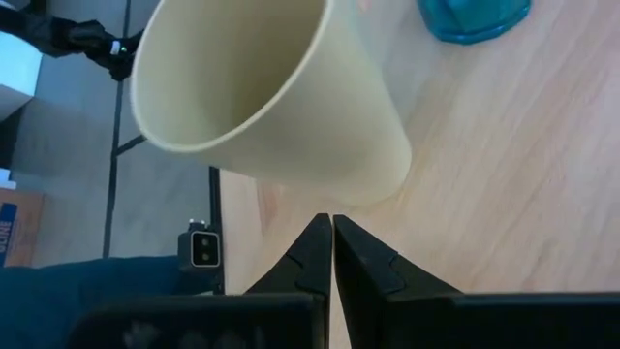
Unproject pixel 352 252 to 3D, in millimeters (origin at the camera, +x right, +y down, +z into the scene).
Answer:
(11, 20, 81)

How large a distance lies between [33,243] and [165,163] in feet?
5.041

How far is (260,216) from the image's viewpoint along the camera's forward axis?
0.410 m

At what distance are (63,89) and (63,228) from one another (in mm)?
1441

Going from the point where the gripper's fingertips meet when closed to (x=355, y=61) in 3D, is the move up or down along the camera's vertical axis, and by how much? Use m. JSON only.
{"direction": "up", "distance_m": 0.053}

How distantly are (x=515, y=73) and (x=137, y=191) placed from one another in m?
2.089

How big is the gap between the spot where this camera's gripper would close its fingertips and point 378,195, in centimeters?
7.2

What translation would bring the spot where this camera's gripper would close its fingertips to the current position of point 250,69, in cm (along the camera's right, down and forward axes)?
(-3.5, -6.2, 2.1)

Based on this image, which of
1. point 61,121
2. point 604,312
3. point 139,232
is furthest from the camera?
point 61,121

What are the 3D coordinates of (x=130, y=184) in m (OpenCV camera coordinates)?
(-1.111, 0.066, 1.959)

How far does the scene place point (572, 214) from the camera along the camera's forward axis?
14.2 cm

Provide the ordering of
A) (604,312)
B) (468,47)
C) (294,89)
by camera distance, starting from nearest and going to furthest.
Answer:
(604,312) → (294,89) → (468,47)

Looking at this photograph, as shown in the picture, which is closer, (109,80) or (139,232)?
(139,232)

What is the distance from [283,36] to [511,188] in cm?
13.1

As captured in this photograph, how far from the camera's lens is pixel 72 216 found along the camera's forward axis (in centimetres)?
220.9

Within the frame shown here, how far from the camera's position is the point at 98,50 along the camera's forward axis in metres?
0.631

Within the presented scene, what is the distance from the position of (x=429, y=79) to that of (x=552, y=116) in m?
0.068

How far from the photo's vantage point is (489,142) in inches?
6.58

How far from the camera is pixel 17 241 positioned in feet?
7.800

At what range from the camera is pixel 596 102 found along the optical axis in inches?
5.86

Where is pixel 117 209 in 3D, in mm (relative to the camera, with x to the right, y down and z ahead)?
(-1186, 222, 1950)

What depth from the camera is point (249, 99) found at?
134mm

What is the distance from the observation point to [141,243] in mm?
1749

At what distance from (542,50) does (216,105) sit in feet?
0.560

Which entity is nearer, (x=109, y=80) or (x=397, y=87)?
(x=397, y=87)

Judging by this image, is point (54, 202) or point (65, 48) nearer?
point (65, 48)

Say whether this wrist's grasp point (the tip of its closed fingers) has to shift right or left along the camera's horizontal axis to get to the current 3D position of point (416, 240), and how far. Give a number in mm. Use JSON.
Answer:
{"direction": "right", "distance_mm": 48}
